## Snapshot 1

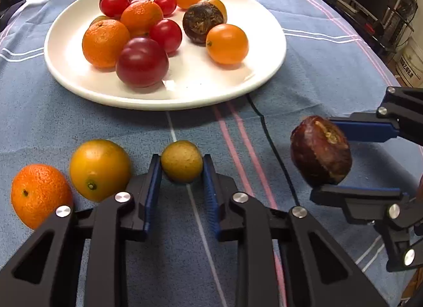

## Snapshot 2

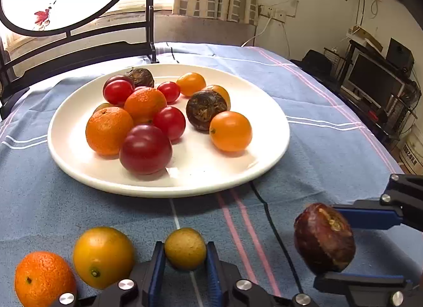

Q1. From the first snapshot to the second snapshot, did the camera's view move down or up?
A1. Up.

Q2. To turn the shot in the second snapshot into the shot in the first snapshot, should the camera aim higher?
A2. No.

